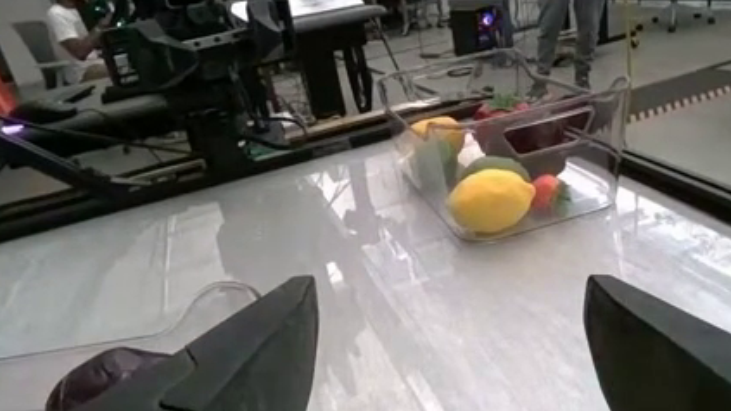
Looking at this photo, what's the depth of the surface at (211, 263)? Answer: It's 543 mm away.
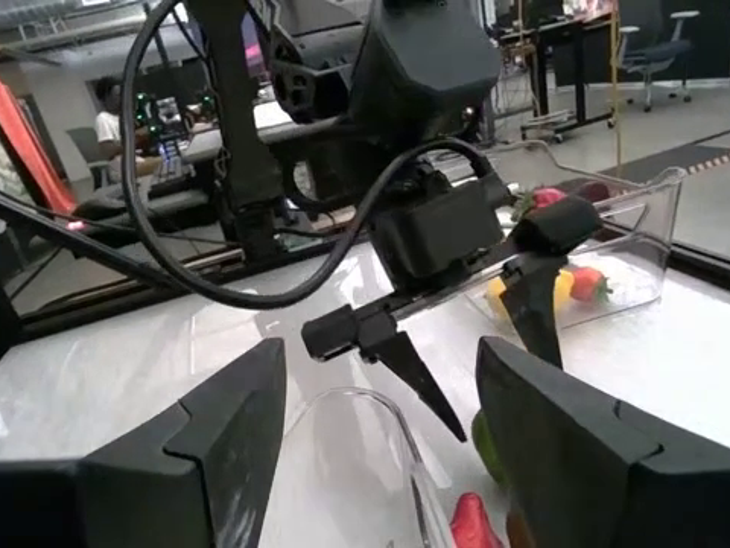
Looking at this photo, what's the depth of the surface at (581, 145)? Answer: It's 3917 mm away.
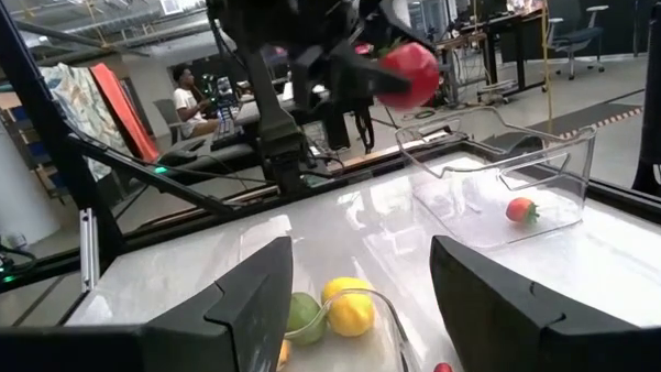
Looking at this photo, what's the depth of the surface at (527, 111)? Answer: It's 3543 mm away.
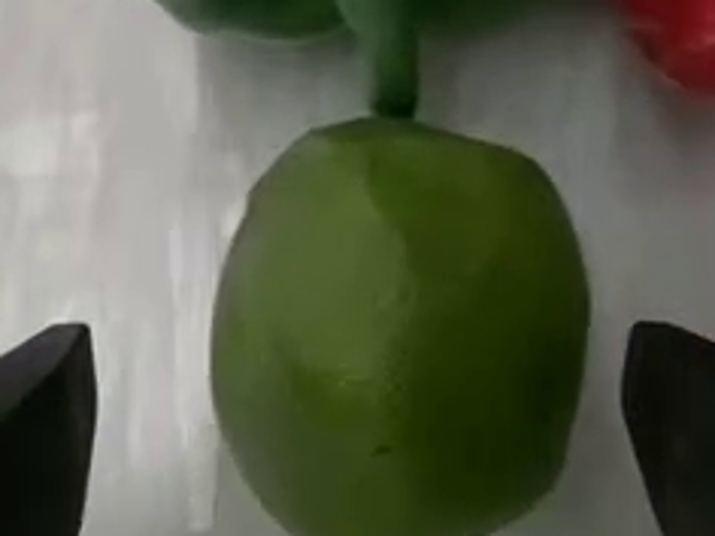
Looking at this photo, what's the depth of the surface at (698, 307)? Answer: It's 143 mm away.
